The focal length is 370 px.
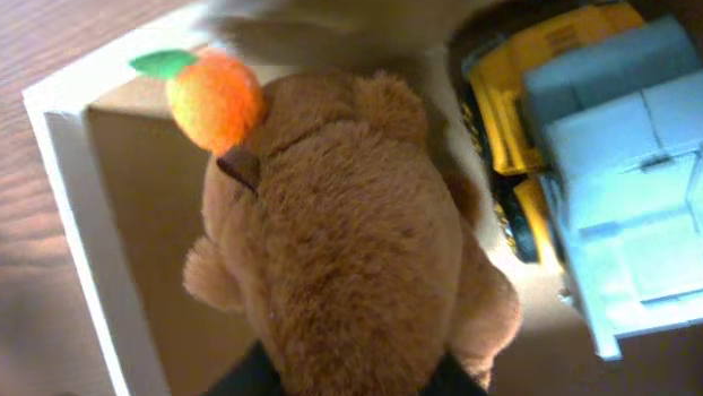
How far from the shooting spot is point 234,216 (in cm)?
7.9

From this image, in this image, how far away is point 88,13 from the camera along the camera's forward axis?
0.212 metres

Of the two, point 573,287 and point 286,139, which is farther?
point 573,287

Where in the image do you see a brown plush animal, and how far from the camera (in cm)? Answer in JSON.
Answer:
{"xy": [353, 254], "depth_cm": 7.0}

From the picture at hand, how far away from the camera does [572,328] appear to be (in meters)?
0.164

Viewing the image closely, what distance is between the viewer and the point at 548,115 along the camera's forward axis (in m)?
0.093

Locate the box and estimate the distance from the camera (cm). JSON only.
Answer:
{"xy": [76, 186], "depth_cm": 10.0}

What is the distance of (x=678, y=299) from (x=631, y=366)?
0.087m

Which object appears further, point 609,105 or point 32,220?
point 32,220

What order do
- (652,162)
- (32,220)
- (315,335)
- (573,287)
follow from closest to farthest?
(315,335)
(652,162)
(573,287)
(32,220)

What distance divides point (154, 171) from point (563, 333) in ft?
0.599

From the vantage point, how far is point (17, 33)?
0.742 ft

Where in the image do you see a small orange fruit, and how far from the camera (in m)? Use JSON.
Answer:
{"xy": [214, 97], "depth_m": 0.083}

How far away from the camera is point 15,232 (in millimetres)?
243

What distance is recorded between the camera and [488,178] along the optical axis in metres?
0.166

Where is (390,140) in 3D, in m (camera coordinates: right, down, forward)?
(0.008, -0.012, 0.080)

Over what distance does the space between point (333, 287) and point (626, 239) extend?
3.22 inches

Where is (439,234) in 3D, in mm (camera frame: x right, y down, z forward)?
(18, 7, 74)

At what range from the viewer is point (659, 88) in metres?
0.082

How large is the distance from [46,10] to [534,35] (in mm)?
272
